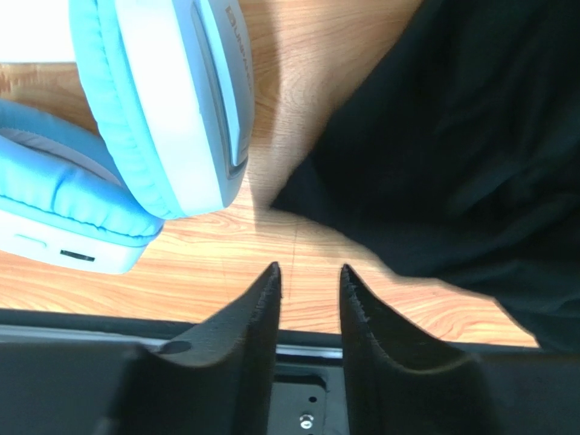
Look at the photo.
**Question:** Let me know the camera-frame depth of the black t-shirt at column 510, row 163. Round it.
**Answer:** That's 0.22 m.

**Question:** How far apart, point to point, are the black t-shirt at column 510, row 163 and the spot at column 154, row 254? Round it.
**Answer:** Around 0.24 m, point to point.

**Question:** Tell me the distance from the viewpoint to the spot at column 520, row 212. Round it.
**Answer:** Looks like 0.24 m.

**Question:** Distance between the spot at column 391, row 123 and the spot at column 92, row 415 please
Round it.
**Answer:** roughly 0.22 m

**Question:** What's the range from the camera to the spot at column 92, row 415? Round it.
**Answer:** I'd estimate 0.03 m.

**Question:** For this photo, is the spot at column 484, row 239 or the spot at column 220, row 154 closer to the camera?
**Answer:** The spot at column 220, row 154.

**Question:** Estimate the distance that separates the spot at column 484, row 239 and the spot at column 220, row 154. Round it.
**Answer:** It's about 0.18 m.

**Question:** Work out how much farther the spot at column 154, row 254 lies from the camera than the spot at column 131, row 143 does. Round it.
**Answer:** 0.12 m behind.

